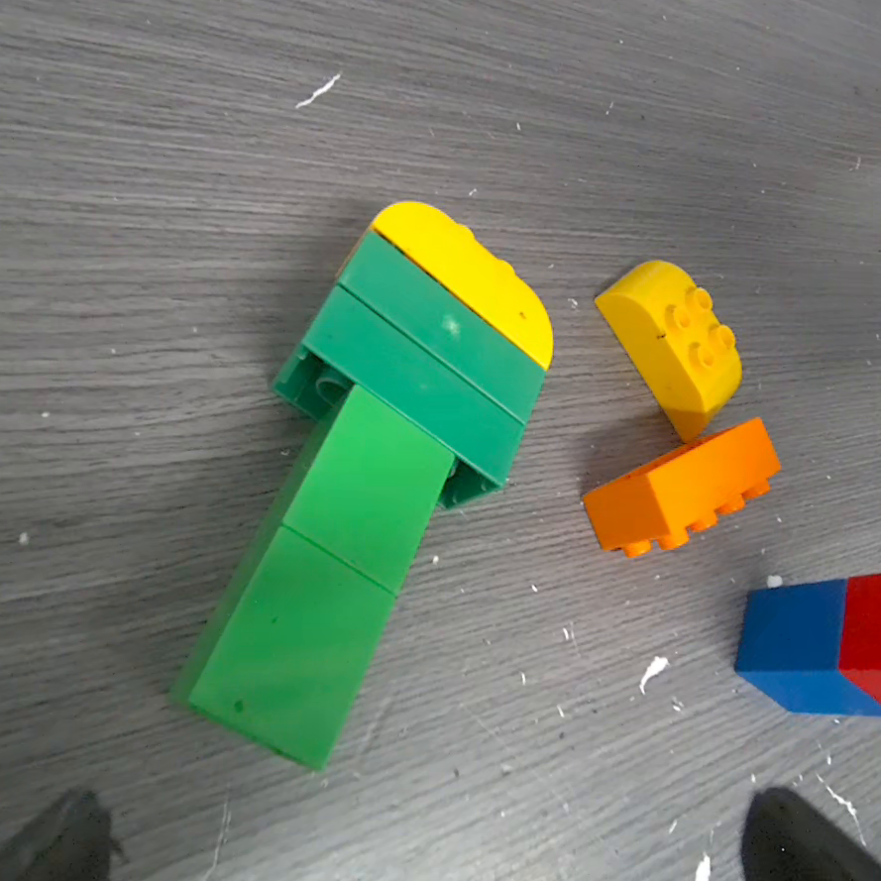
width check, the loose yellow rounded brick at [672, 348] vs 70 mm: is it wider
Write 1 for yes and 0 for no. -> 0
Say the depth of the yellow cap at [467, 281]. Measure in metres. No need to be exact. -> The yellow cap at [467, 281] has a depth from the camera of 0.18 m.
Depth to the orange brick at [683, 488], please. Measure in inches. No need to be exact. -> The orange brick at [683, 488] sits 8 in from the camera.
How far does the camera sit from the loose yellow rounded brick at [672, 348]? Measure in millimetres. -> From where the picture was taken, the loose yellow rounded brick at [672, 348] is about 238 mm away.
